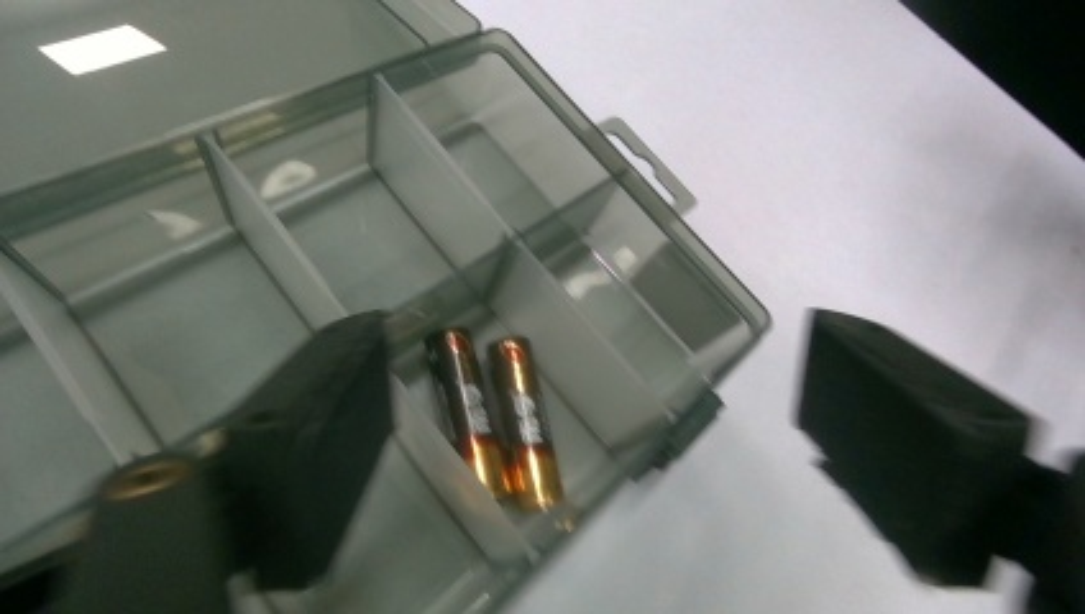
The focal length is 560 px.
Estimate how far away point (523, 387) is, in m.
0.159
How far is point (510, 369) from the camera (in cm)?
16.0
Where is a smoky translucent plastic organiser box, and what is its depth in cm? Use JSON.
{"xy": [415, 193], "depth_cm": 17.6}
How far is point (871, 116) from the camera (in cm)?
29.8
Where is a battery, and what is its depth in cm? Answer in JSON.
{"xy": [533, 461], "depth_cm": 15.1}
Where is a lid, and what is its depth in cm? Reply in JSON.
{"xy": [246, 49], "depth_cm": 19.7}
